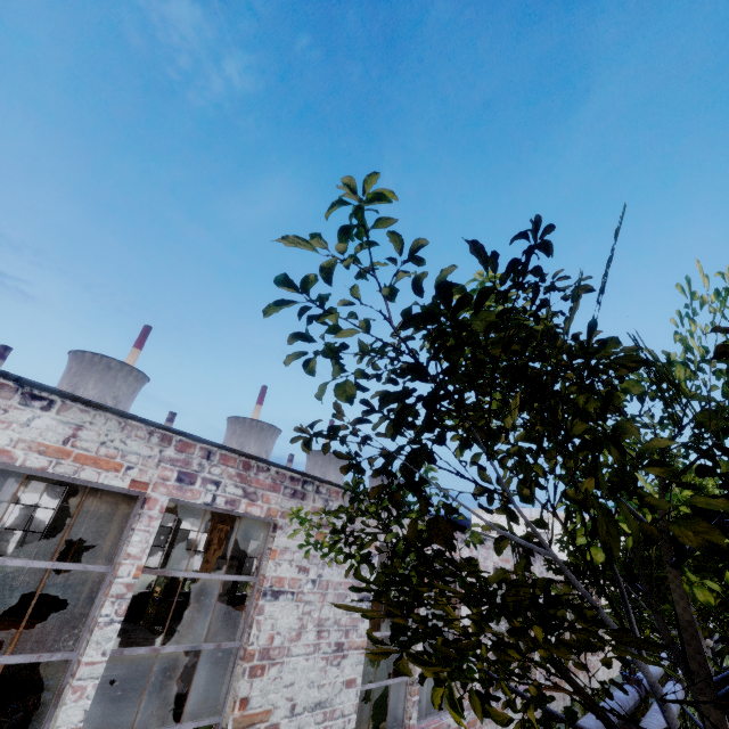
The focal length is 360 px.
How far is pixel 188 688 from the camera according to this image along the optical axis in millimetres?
6930

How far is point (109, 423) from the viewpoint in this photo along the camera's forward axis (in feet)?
13.5

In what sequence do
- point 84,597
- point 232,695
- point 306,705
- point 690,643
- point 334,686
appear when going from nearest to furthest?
point 690,643
point 232,695
point 306,705
point 334,686
point 84,597

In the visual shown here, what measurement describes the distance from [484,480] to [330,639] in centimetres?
491

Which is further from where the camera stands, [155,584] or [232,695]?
[155,584]

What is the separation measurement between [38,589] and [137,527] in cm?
1288

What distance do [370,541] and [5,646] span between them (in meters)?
12.0

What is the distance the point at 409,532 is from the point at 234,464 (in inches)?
152

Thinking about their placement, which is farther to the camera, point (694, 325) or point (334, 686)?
point (334, 686)

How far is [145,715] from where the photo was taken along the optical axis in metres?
7.92

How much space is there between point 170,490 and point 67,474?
107 centimetres

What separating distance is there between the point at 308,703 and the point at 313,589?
1.50m

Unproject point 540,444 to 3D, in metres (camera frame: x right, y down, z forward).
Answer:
(1.18, 0.54, 2.45)

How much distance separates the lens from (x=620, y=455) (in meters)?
1.54

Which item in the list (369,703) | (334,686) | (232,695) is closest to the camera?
(232,695)

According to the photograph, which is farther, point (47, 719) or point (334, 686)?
point (334, 686)

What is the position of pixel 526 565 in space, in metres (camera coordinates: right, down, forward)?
(1.17, 1.45, 2.63)

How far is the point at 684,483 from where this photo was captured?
10.3 ft

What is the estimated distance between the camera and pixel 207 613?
7.41 meters

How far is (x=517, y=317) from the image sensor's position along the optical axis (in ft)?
9.76

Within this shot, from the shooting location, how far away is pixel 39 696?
4.96 metres

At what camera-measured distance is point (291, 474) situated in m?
5.88

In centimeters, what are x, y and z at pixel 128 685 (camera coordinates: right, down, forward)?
(-590, 801, 910)
